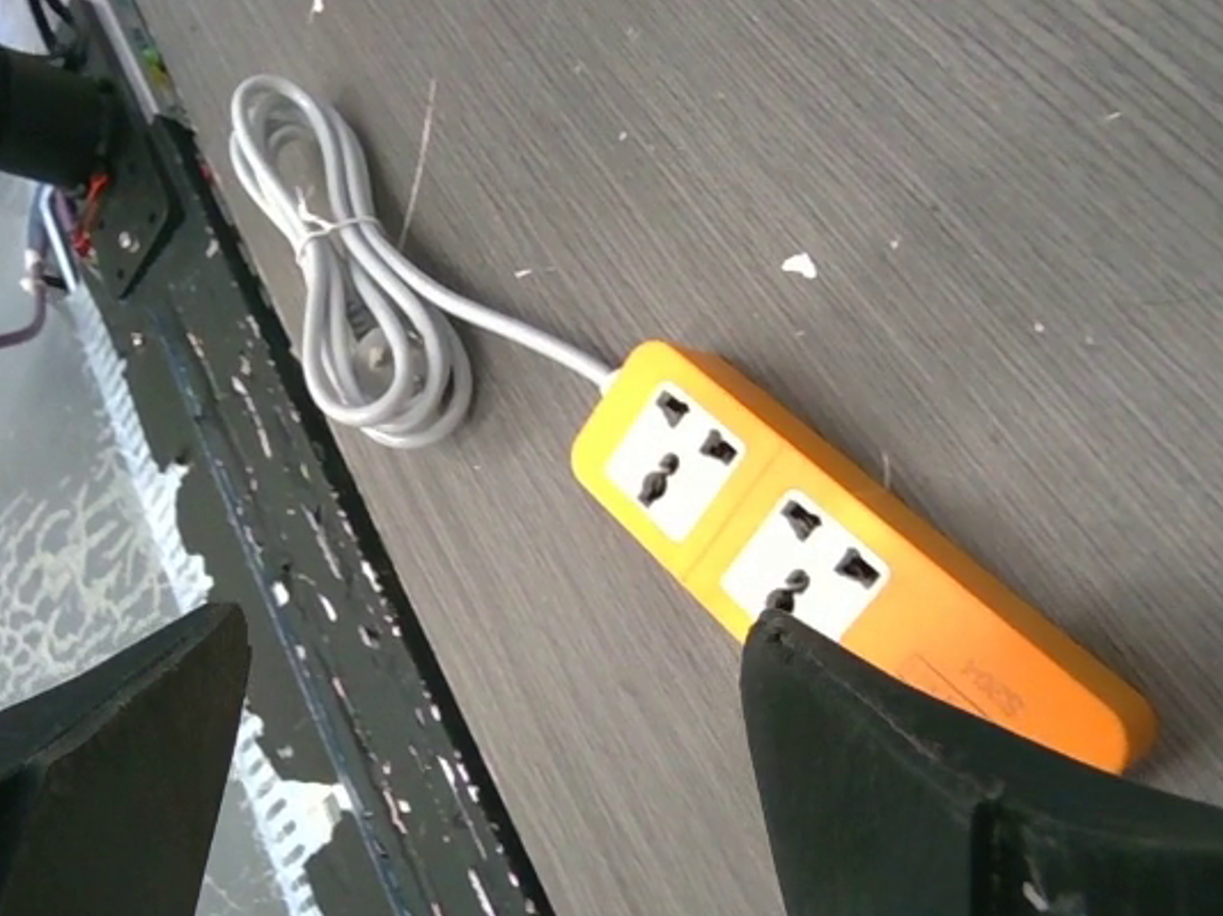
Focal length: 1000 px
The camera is 267 mm above the work surface.
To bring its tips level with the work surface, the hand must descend 156 mm.
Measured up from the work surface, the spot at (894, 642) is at 30 mm.
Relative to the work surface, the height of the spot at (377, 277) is 26 mm.
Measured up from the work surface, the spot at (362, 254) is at 28 mm.
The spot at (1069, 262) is 0 mm above the work surface.
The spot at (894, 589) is 30 mm above the work surface.
